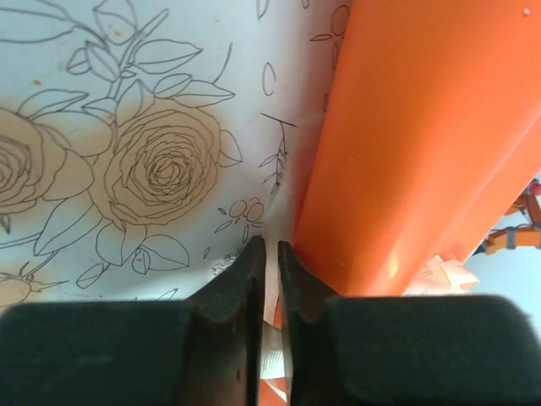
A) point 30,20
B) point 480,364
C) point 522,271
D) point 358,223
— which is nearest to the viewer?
point 480,364

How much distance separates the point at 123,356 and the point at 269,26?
0.094 metres

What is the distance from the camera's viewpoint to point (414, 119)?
0.316 feet

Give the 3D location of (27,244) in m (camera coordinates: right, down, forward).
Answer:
(-0.062, 0.010, 0.085)

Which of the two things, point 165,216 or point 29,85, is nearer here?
point 29,85

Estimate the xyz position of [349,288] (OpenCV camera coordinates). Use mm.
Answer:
(34, 35, 135)

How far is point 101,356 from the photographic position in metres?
0.031

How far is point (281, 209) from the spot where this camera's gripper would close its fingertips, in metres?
0.017

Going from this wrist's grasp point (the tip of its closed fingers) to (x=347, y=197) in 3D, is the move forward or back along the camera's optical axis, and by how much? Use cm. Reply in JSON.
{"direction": "back", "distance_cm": 3.0}

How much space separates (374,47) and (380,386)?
0.093 meters

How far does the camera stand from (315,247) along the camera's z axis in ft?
0.464

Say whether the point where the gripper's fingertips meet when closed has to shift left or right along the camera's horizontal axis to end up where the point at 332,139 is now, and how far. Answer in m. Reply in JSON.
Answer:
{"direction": "right", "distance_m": 0.022}

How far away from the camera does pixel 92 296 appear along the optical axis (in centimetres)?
10.7

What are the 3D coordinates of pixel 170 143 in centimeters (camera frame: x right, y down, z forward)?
(-2.8, -1.7, 9.6)

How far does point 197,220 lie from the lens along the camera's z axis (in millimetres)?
120

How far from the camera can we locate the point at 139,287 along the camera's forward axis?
0.119 metres

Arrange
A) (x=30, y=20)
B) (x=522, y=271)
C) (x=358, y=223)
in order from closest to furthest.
(x=30, y=20)
(x=358, y=223)
(x=522, y=271)

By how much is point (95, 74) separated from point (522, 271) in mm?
863

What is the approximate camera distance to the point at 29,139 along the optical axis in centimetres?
7.3

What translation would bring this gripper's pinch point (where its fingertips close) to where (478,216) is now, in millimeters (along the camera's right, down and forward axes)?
(180, -7, 132)

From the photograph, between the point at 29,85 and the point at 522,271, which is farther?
the point at 522,271

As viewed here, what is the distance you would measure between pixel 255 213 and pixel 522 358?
114 mm

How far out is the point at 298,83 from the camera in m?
0.115

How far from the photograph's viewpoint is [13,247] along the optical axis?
8.3 centimetres

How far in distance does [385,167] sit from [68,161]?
9.1 cm

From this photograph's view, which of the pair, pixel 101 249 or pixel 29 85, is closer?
pixel 29 85
